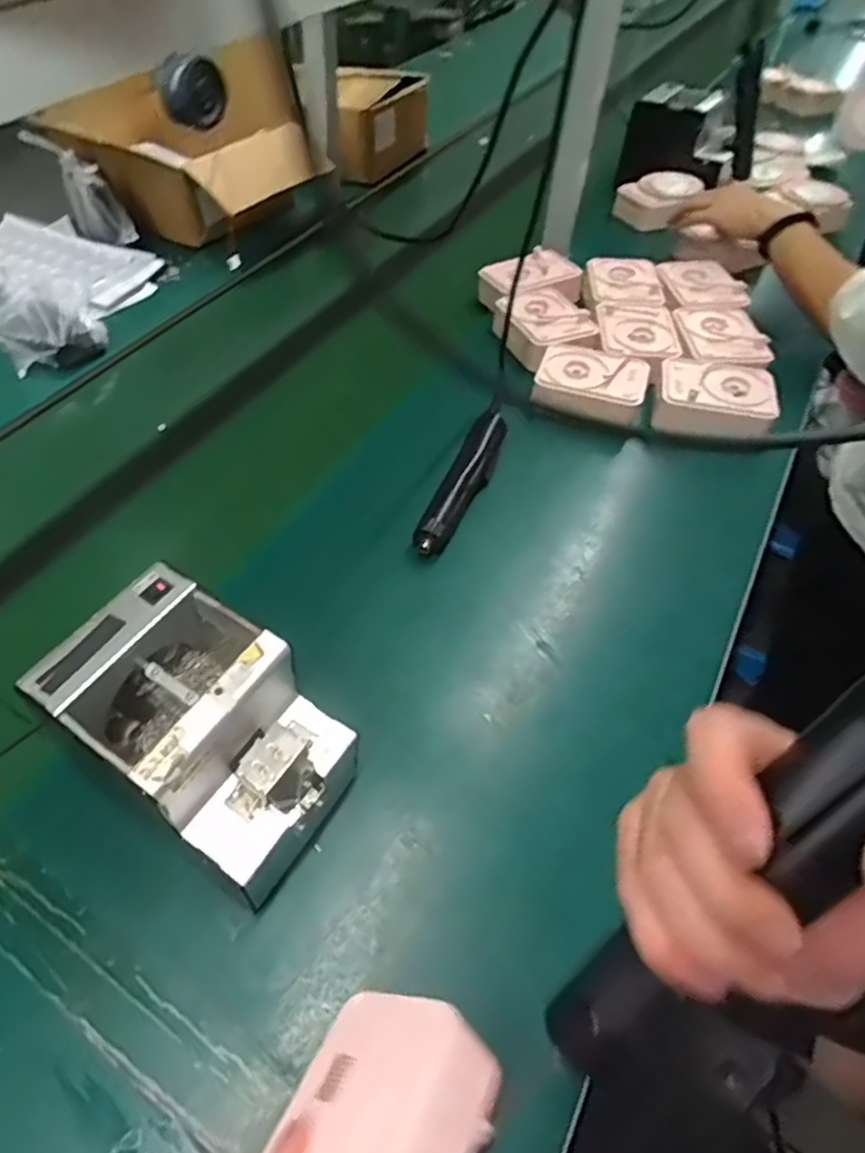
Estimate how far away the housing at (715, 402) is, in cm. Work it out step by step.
Edges: (654, 395), (780, 412)
True size ≈ 15.5 cm
Size in pixels = sqrt((780 - 654)^2 + (412 - 395)^2) = 127 px
Focal length ≈ 640 px
Depth = focal length * true size / size in pixels = 640 * 15.5 / 127 = 78.1 cm
